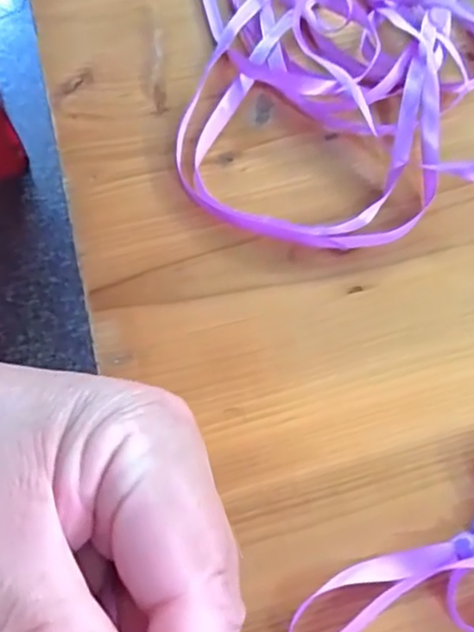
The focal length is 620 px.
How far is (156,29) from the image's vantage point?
395mm

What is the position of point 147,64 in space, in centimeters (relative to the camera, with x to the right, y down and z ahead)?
(-5.5, -15.4, 37.8)

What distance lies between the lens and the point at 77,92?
37.0 centimetres

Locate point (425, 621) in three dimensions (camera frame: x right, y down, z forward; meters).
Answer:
(0.072, 0.117, 0.238)

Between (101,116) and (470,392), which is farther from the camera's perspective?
(101,116)

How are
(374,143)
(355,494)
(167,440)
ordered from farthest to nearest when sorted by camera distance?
1. (374,143)
2. (355,494)
3. (167,440)

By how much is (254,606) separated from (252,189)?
0.202 m

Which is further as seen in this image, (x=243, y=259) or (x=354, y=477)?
(x=243, y=259)

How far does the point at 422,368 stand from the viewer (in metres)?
0.286

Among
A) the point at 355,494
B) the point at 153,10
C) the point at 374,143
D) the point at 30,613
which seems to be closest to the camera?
the point at 30,613

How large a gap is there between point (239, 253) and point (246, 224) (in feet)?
0.050

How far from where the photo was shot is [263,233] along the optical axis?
31.6 cm

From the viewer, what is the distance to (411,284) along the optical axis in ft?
1.005

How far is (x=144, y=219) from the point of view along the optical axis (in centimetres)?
32.6

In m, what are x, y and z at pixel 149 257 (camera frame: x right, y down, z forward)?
(-0.044, -0.030, 0.315)

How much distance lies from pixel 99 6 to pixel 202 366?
0.872ft

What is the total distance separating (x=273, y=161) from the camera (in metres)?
0.344

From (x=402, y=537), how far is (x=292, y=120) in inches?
9.09

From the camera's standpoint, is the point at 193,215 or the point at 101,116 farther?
the point at 101,116

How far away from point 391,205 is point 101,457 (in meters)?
0.246

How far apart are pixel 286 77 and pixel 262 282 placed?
127 mm

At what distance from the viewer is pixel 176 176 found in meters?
0.340

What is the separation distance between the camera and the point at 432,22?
1.257 ft
